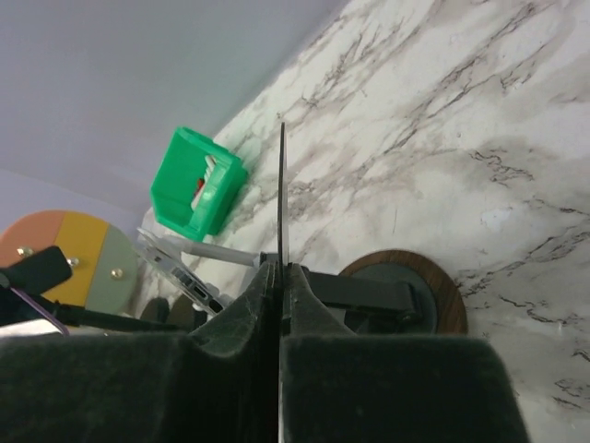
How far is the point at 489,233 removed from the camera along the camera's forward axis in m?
0.190

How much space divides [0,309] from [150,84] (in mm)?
388

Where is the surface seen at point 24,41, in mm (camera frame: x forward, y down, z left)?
(514, -262, 394)

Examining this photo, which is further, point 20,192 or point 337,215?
point 20,192

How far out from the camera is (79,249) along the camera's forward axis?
0.685 m

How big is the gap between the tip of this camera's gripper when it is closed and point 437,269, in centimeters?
9.7

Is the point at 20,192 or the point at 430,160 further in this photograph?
the point at 20,192

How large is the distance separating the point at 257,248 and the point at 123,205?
745 millimetres

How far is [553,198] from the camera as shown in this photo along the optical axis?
0.560ft

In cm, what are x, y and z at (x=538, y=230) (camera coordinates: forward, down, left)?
(17.1, 0.3, -11.6)

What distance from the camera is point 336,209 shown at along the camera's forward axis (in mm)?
303

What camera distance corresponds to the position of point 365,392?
3.0 cm

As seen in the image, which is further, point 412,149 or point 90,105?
point 90,105

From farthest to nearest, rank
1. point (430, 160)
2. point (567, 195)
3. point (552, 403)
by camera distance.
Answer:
point (430, 160)
point (567, 195)
point (552, 403)

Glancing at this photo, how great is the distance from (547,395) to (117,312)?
0.702 metres

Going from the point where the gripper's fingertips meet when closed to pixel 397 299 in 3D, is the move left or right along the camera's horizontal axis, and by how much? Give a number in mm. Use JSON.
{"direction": "right", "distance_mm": 58}

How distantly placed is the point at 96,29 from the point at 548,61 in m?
0.532

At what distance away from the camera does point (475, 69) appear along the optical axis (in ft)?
0.768

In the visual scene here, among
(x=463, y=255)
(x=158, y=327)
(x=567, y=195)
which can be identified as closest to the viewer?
(x=567, y=195)

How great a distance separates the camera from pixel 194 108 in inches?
24.28

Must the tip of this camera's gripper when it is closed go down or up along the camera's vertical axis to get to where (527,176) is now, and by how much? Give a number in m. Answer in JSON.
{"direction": "up", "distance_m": 0.044}

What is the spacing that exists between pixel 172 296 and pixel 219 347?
539 millimetres

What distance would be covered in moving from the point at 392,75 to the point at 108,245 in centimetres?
64.4

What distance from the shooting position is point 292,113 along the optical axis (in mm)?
434

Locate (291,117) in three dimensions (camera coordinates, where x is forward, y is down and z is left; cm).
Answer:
(43.2, -12.7, 0.7)

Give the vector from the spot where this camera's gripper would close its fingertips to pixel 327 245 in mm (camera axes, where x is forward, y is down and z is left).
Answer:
(148, -2, -30)

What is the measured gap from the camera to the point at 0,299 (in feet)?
1.097
